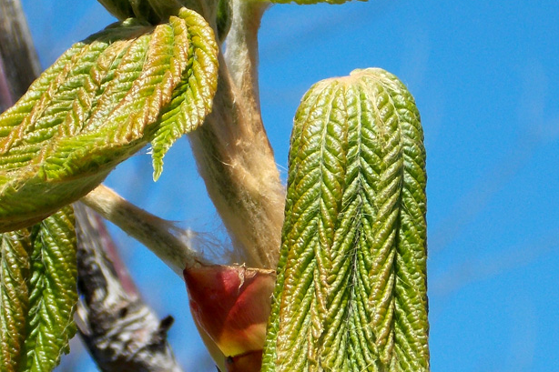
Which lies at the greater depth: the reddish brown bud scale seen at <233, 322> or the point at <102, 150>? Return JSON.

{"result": "reddish brown bud scale seen at <233, 322>"}

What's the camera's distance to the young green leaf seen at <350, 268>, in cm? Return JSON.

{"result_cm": 16.3}

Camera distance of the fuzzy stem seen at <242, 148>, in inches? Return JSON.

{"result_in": 7.2}

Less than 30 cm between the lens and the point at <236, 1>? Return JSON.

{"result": true}

